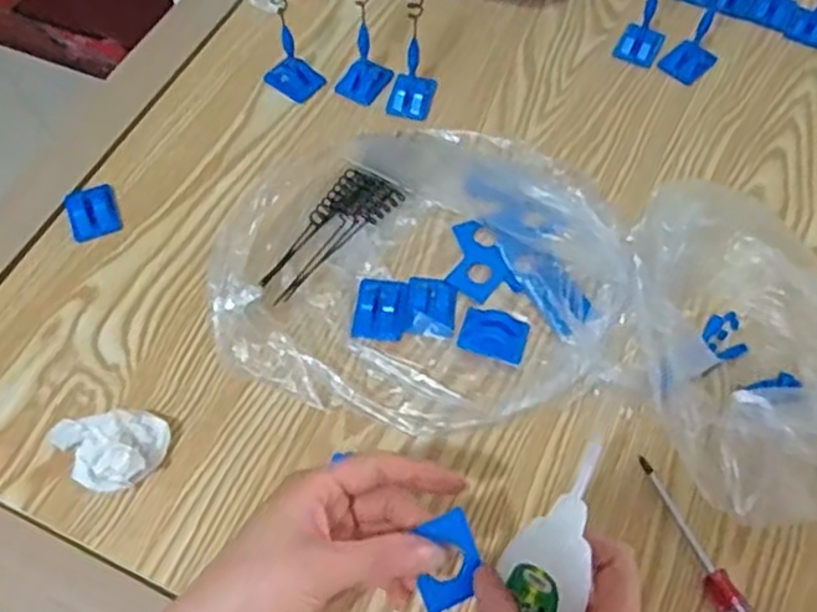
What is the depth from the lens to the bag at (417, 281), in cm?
55.4
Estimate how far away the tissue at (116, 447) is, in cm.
47.7
